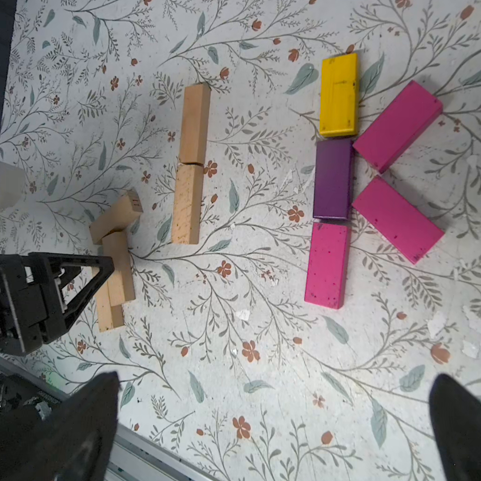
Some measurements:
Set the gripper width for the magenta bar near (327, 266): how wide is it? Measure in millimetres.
30 mm
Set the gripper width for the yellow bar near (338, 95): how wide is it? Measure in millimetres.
31 mm
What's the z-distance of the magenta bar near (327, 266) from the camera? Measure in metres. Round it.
0.25 m
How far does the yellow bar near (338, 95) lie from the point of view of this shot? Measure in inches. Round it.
10 in
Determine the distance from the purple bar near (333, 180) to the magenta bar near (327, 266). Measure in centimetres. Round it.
6 cm
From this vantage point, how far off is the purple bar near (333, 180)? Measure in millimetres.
250 mm
